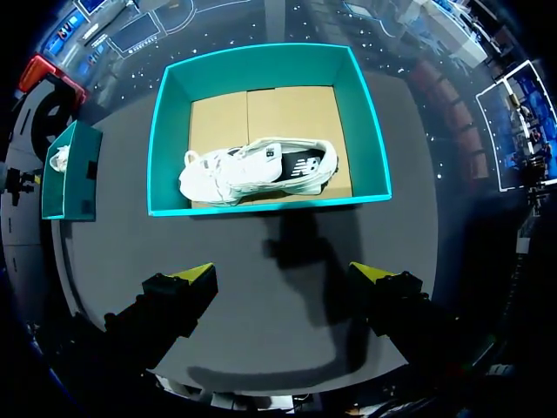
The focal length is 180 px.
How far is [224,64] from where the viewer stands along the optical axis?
11.12 inches

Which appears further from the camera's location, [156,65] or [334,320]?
[156,65]

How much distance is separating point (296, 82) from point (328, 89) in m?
0.082

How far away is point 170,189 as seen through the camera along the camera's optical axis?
0.959ft

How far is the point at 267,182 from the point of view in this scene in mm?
262

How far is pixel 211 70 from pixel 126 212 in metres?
0.413

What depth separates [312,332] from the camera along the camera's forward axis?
1.164 ft

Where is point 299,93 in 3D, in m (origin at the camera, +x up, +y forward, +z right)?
(0.252, 0.382, 0.041)

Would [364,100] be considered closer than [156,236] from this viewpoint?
Yes

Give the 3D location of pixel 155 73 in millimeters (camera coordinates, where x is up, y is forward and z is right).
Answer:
(423, 393, -423)

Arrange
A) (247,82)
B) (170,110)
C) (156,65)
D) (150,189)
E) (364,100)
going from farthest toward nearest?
(156,65)
(247,82)
(170,110)
(364,100)
(150,189)

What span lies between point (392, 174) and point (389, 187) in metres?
0.189

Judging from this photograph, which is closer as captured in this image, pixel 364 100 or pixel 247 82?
pixel 364 100

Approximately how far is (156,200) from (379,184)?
35.3 centimetres

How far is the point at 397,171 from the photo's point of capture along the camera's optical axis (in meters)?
0.385

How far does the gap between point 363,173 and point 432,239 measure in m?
0.318

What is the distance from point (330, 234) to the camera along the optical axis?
372 millimetres

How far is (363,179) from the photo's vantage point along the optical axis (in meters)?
0.314

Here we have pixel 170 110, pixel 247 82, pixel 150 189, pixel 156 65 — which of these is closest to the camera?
pixel 150 189

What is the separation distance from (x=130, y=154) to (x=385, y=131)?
68.8 centimetres

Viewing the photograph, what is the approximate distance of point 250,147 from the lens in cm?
27.4

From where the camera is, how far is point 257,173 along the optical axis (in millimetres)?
264

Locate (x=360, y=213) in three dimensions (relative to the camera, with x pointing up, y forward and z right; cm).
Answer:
(-2.8, 37.6, 17.0)
